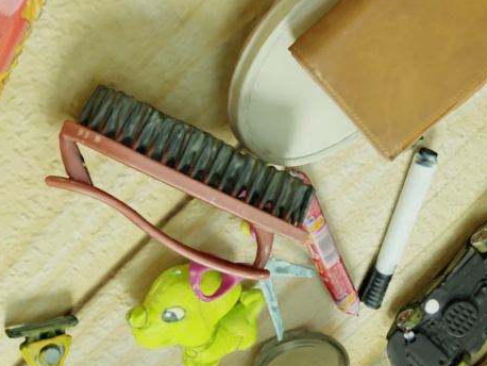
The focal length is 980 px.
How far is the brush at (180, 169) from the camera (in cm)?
55.1
